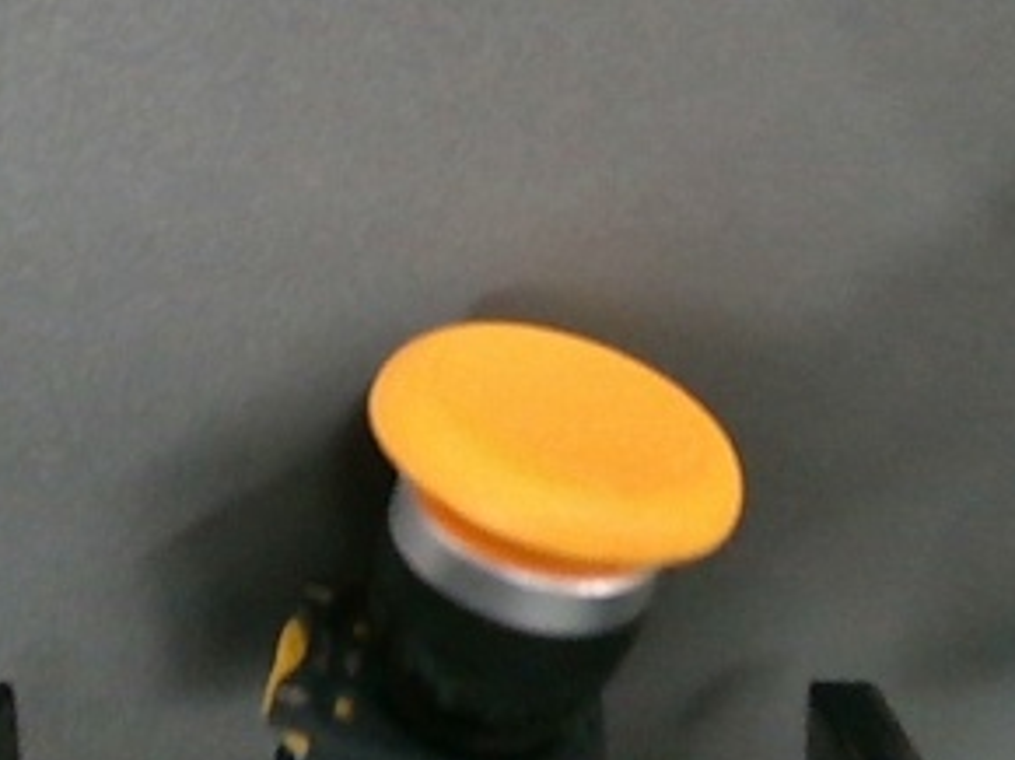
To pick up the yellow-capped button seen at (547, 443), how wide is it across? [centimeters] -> 3.7 centimeters
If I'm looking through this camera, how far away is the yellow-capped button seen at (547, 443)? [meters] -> 0.138 meters
